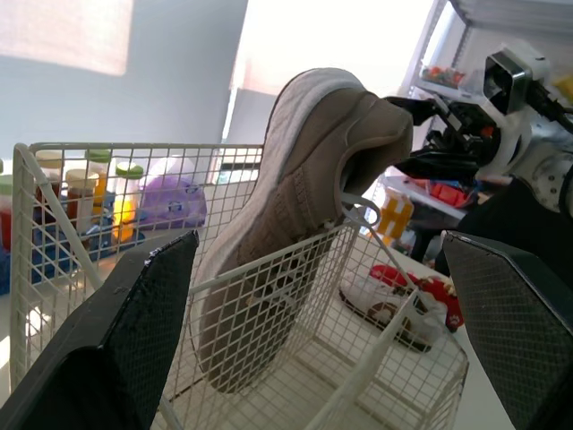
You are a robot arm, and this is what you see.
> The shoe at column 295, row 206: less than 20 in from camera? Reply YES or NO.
YES
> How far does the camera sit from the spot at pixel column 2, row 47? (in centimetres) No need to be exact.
59 cm
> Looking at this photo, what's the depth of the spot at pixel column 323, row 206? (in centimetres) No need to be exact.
25 cm
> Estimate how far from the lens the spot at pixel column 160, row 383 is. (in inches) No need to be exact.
3 in
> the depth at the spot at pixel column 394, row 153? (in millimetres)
249 mm
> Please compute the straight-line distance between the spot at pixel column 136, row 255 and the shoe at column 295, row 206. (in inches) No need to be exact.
7 in
